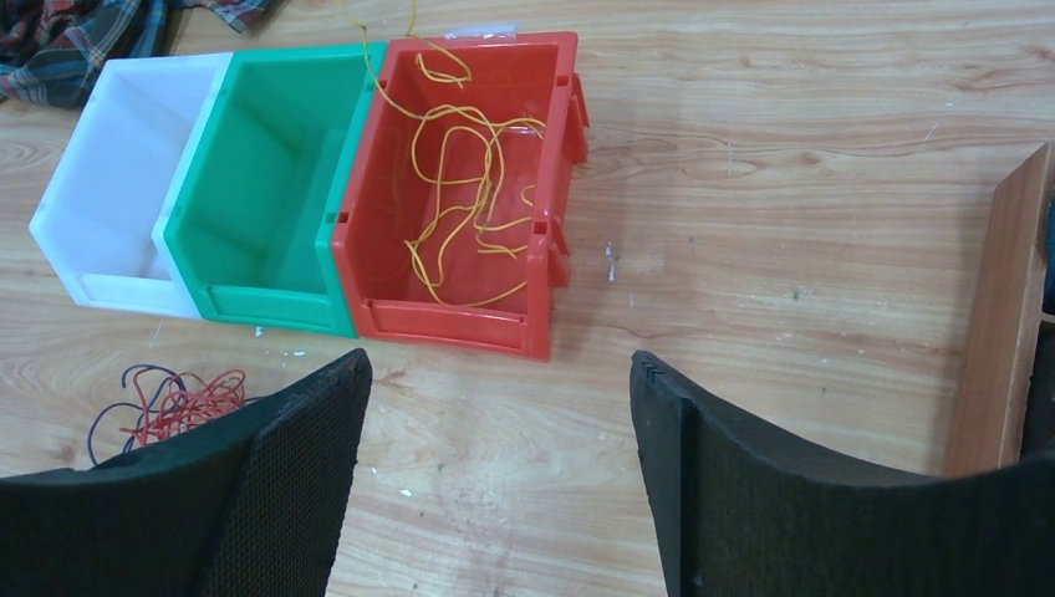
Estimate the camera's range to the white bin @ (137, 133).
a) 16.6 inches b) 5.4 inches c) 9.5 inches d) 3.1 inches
a) 16.6 inches
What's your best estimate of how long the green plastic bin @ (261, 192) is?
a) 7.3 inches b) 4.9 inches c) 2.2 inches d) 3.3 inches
a) 7.3 inches
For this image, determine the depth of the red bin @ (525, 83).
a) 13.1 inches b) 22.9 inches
a) 13.1 inches
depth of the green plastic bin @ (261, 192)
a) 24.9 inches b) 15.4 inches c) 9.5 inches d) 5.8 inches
b) 15.4 inches
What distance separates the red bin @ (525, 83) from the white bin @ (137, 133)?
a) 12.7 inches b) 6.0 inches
a) 12.7 inches
